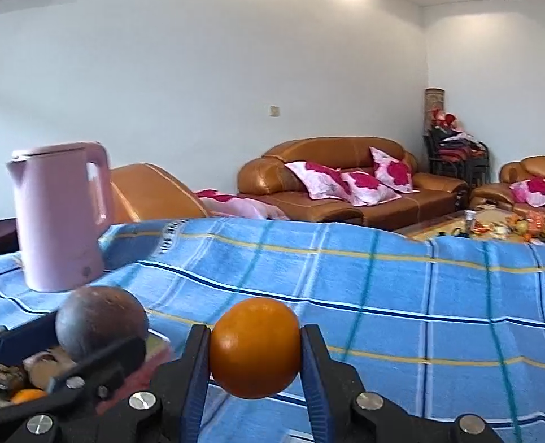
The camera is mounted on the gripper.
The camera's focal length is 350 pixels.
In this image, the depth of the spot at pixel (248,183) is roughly 261 centimetres.
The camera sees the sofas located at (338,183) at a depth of 243 centimetres.
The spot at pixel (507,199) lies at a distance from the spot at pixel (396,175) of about 110 centimetres.
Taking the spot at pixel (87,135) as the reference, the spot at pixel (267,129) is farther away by 80 centimetres.
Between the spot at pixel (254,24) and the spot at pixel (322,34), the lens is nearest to the spot at pixel (254,24).
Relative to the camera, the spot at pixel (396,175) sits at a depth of 298 centimetres.
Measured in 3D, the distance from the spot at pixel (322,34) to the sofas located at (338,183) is 163 centimetres.
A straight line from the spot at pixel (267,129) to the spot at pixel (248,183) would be 55 centimetres long.
